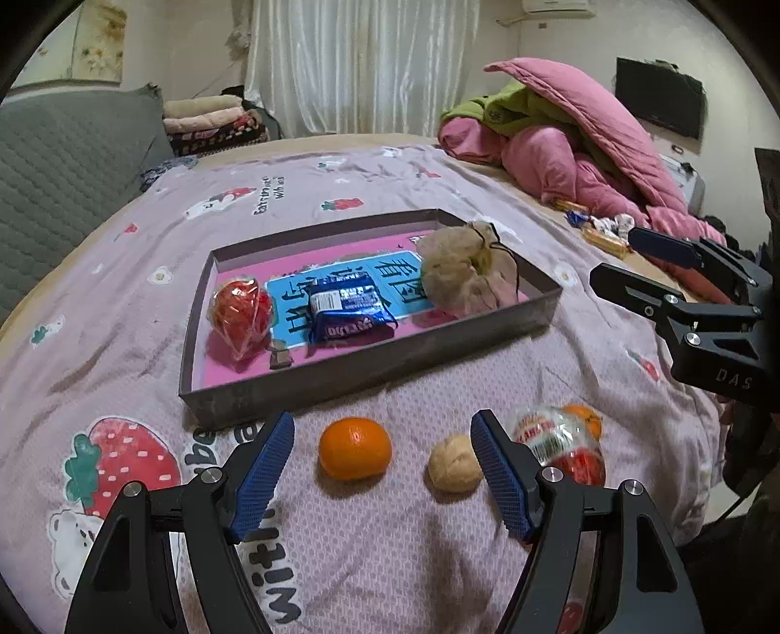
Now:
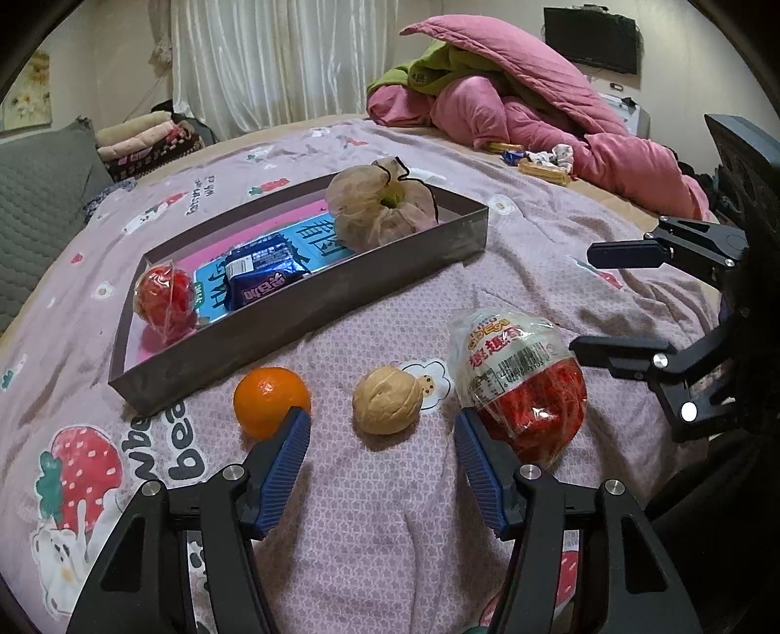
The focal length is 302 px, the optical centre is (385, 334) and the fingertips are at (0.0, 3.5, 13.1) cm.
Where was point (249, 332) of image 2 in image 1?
[334, 375]
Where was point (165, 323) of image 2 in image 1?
[243, 343]
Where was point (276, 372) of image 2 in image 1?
[365, 424]
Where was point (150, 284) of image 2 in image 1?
[232, 299]
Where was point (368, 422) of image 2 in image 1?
[443, 482]
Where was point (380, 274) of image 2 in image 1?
[462, 341]
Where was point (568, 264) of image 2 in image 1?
[620, 353]
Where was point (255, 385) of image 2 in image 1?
[345, 433]
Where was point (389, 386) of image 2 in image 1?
[468, 455]
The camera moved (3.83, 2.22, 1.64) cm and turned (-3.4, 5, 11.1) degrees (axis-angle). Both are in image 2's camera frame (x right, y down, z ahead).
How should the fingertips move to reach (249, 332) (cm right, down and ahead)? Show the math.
In image 1: (334, 375)
Lens distortion: too large to triangulate
Depth by eye ≈ 16.2 cm
Right of the camera ≈ -7.8 cm
Down from the camera ≈ -0.1 cm
From the fingertips = (right, down, depth) - fingertips = (-7.8, -0.1, 16.2) - (0.0, 3.5, 13.1) = (-7.8, -3.6, 3.1) cm
Would closing now pinch that exact spot? no
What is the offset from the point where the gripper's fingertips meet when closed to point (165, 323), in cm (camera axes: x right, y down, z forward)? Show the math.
In image 1: (243, 343)
Lens distortion: too large to triangulate
Depth by eye ≈ 16.7 cm
Right of the camera ≈ -15.1 cm
Down from the camera ≈ -0.8 cm
From the fingertips = (right, down, depth) - fingertips = (-15.1, -0.8, 16.7) - (0.0, 3.5, 13.1) = (-15.1, -4.3, 3.6) cm
Would closing now pinch that exact spot? no
